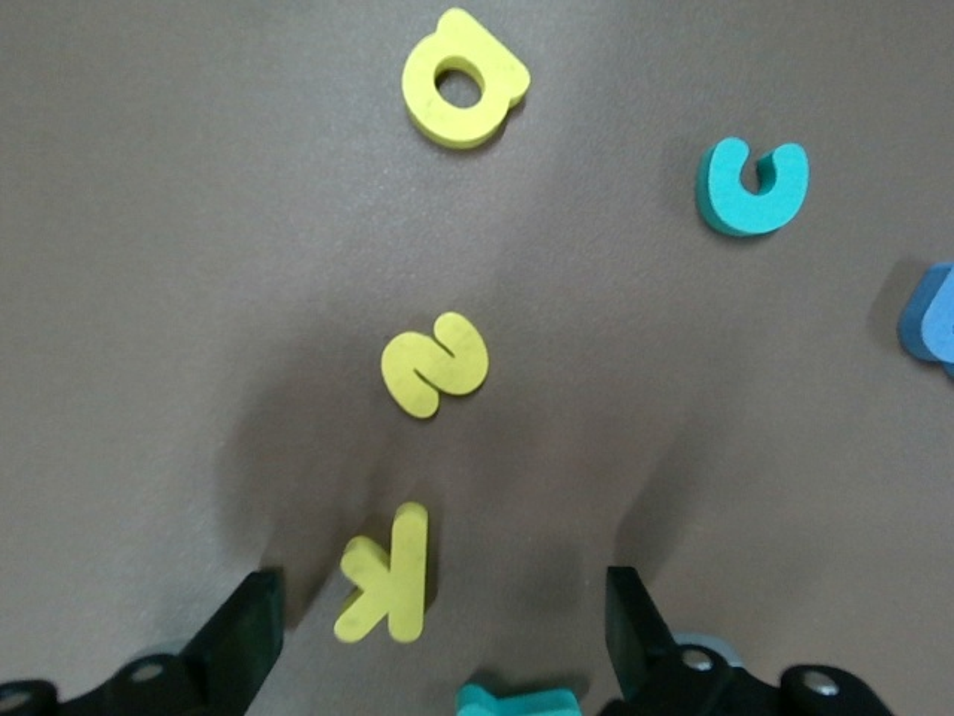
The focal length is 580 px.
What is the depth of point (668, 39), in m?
0.139
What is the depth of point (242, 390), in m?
0.141
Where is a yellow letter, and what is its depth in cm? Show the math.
Location: (462, 45)
Opposite edges: (421, 129), (496, 40)
Size in pixels = sqrt((496 - 421)^2 + (129 - 40)^2) = 116 px
Physical size ≈ 2.6 cm
Distance from the camera = focal length * physical size / size in pixels = 580 * 2.6 / 116 = 13.0 cm
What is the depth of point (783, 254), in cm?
14.6
